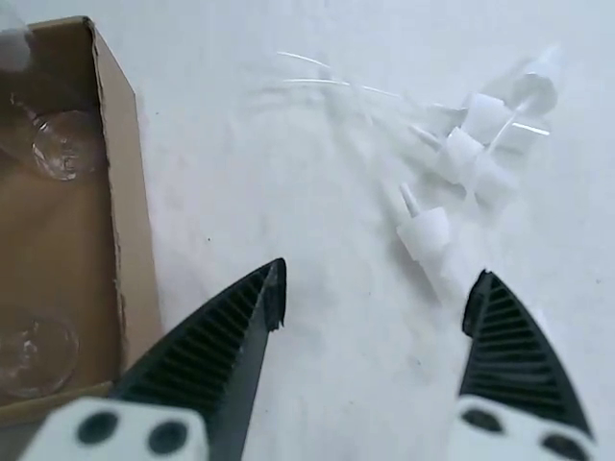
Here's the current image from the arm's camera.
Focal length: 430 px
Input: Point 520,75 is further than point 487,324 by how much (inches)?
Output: Around 6.2 inches, I think.
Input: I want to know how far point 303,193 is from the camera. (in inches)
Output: Somewhere near 9.1 inches.
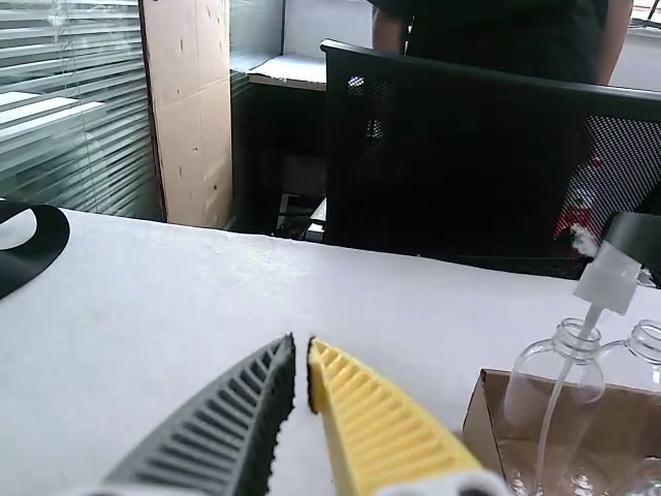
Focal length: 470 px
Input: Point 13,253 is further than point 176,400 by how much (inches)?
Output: Around 4.3 inches, I think.
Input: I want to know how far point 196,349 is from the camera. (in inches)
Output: Somewhere near 14.2 inches.
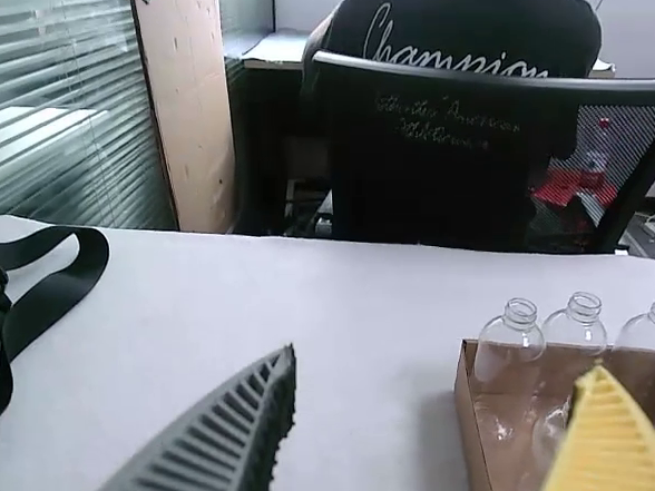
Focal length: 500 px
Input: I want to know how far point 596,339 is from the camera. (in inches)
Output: Somewhere near 12.7 inches.
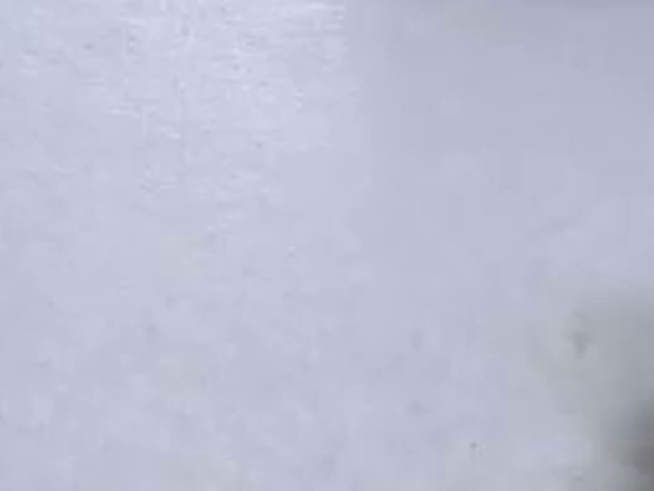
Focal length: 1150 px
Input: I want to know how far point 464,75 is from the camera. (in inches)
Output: Somewhere near 17.5 inches.
